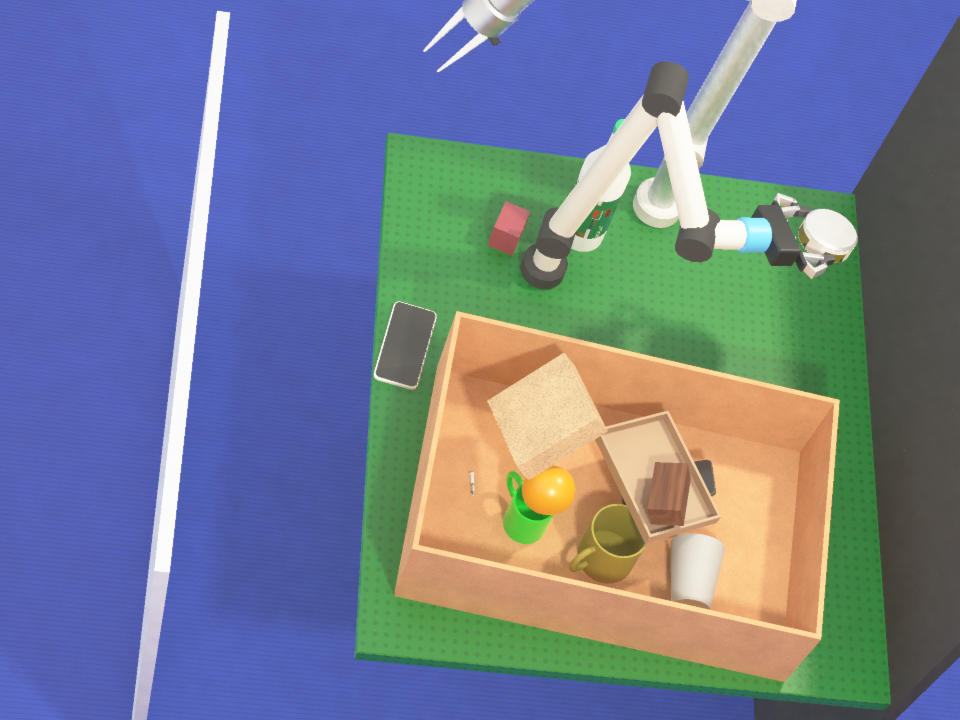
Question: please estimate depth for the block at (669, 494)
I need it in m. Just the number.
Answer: 3.18

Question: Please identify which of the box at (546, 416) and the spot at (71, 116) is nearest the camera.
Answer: box at (546, 416)

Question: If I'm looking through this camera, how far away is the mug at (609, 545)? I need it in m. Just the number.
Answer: 3.28

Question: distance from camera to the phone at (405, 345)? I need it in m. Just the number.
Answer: 3.38

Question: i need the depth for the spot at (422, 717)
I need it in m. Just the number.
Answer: 3.81

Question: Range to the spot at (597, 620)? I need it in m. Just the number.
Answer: 3.15

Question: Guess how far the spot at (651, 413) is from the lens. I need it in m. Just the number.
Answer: 3.40

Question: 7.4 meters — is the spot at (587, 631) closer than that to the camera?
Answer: Yes

